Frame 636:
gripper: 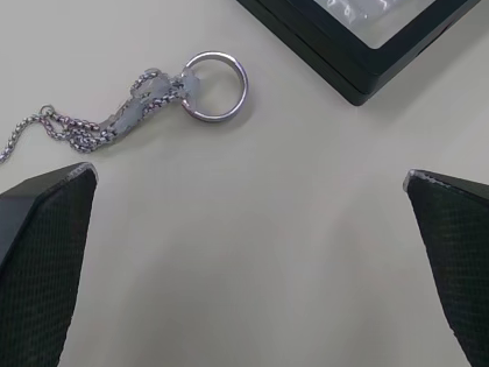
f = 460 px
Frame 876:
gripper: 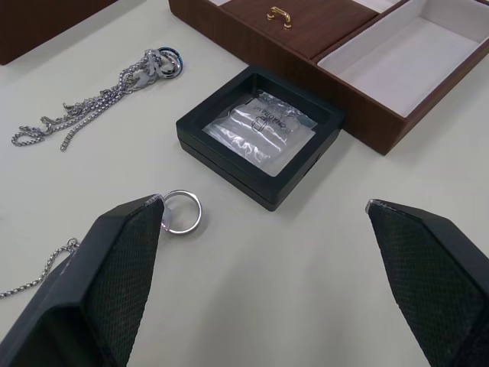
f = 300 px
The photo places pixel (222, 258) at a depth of 14.0 cm.
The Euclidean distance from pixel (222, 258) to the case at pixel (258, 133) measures 7.2 cm.
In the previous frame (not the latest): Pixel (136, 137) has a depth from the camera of 13.7 cm.
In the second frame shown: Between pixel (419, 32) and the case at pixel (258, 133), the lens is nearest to the case at pixel (258, 133).
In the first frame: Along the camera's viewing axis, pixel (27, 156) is 13.4 cm out.
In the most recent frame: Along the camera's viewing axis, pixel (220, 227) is 14.9 cm out.
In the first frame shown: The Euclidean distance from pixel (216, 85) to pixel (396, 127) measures 5.8 cm.
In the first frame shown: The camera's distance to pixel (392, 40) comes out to 13.2 cm.
